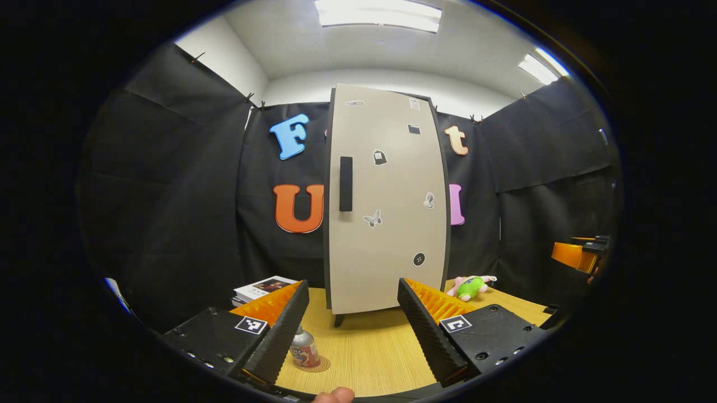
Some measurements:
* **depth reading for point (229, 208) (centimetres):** 81.7
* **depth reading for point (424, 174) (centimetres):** 50.6
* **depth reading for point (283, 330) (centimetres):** 7.2
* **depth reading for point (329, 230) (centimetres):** 43.3
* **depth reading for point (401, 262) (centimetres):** 46.3
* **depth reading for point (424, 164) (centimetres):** 50.9
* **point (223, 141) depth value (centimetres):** 76.6
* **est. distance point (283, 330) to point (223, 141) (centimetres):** 111.0
